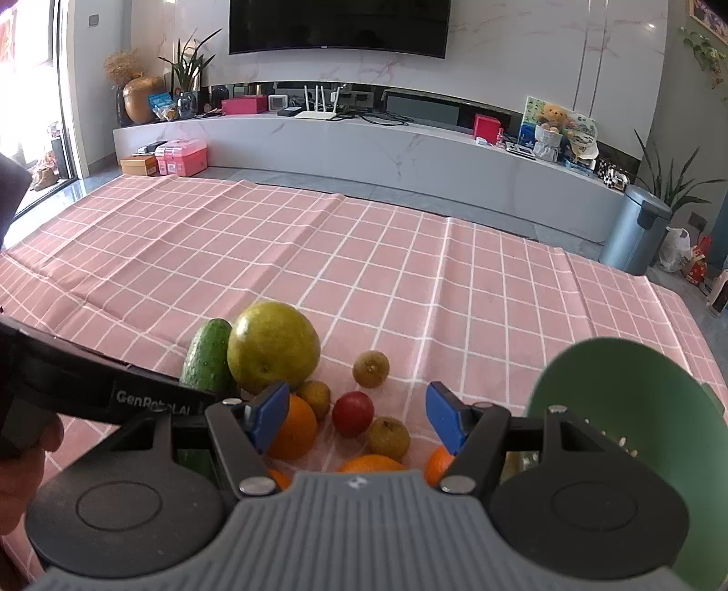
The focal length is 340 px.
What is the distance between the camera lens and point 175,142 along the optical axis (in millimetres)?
1644

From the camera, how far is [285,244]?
0.38 meters

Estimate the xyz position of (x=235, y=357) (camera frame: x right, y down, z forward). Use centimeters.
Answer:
(-7.5, 3.0, 19.6)

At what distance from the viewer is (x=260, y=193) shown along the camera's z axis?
496mm

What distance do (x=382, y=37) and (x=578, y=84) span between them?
3.292ft

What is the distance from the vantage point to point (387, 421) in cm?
19.6

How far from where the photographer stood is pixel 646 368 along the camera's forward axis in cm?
17.2

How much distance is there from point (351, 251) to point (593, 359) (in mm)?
274

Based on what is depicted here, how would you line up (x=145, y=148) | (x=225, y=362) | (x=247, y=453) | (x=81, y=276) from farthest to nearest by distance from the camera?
(x=145, y=148)
(x=81, y=276)
(x=225, y=362)
(x=247, y=453)

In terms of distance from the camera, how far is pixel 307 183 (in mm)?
1587

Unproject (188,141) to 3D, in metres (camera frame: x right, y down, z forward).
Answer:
(-1.009, -0.974, 1.658)

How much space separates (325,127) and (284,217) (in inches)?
50.67

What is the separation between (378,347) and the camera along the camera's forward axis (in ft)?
0.90

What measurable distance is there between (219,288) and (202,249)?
87mm

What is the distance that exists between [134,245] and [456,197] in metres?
1.46

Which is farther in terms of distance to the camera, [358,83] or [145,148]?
[145,148]

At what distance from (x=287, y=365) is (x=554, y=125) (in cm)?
175.0

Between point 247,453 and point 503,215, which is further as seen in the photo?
point 503,215

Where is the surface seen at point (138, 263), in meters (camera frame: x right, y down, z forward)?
(-0.260, -0.050, 0.339)

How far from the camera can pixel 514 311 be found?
321mm

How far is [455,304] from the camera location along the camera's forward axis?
0.32m

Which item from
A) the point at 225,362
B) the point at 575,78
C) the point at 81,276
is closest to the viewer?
the point at 225,362

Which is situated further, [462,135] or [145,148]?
[145,148]
